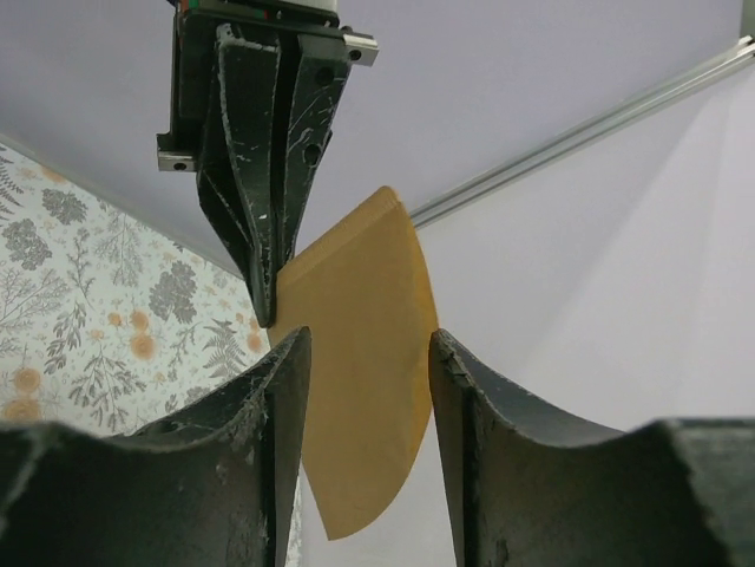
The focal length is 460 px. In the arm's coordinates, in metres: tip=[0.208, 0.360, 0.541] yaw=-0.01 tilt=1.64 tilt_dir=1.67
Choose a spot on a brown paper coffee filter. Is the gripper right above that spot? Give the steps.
Brown paper coffee filter: at (358, 286)
Going straight down, the gripper lands: left of the image
Error right in the image ≈ -0.002 m
Error up in the image ≈ 0.026 m
Image right, in the arm's axes = (cos(yaw), sin(yaw)) = (cos(-0.01), sin(-0.01)) = (1.000, -0.010)
Image up, in the arm's axes = (-sin(yaw), cos(yaw)) = (0.010, 1.000)
Move = error right × image right + error up × image up = -0.002 × (1.000, -0.010) + 0.026 × (0.010, 1.000) = (-0.002, 0.026) m
New position = tip + move = (0.208, 0.360) + (-0.002, 0.026) = (0.206, 0.386) m
Length of the move = √((-0.002)² + 0.026²) = 0.026 m
Lined up (within 0.02 m)? 0.026 ≥ 0.02, so no
